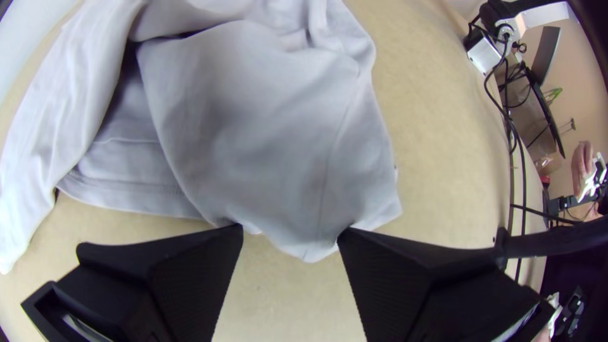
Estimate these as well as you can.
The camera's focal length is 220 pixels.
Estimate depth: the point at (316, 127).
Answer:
Depth: 127 mm.
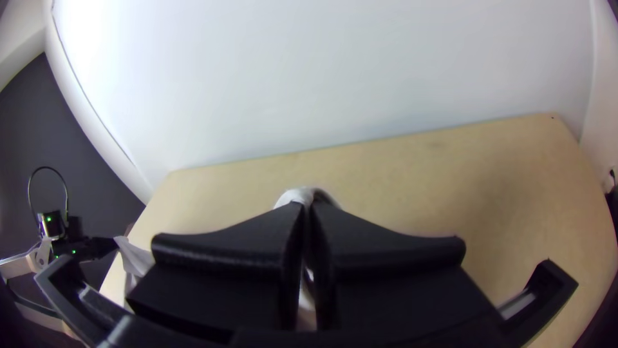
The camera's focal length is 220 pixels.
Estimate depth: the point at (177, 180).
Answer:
Depth: 675 mm.
